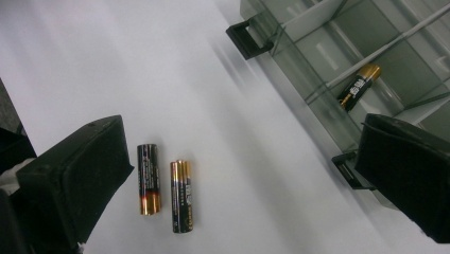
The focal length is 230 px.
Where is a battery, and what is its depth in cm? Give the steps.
Pixel: (180, 166)
Opposite edges: (180, 160), (183, 232)
Apparent size = √((183 − 180)² + (232 − 160)²) = 72 px
Actual size ≈ 4.8 cm
Depth = focal length × actual size ÷ apparent size = 230 × 4.8 ÷ 72 = 15.3 cm
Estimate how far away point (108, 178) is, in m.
0.074
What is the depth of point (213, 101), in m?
0.183
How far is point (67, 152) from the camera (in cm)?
6.1
